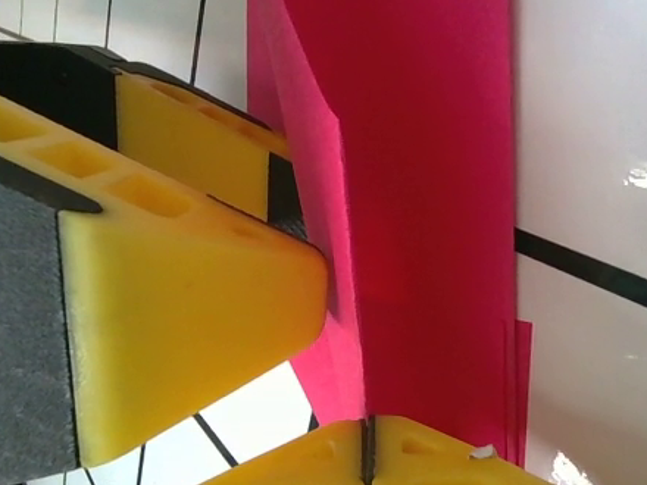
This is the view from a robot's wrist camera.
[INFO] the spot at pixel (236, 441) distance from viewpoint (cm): 18.3
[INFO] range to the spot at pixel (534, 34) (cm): 9.7
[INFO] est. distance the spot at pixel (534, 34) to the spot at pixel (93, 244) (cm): 7.8
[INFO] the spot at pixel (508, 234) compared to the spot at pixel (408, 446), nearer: spot at pixel (408, 446)
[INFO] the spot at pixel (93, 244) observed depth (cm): 7.1
